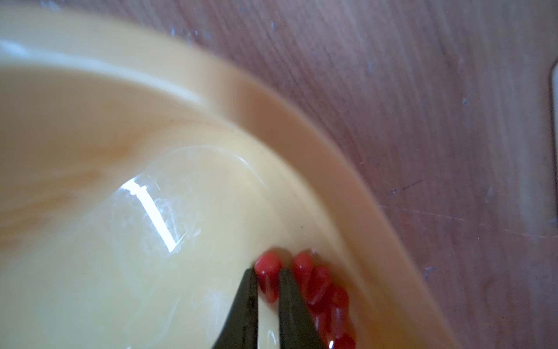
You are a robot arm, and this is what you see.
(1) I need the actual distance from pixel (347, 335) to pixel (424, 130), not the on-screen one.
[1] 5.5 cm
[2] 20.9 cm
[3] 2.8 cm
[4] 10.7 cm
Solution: [4] 10.7 cm
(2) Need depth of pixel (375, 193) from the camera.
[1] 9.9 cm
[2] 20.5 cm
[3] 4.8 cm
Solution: [1] 9.9 cm
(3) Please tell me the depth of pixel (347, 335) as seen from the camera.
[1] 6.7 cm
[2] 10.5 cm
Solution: [2] 10.5 cm
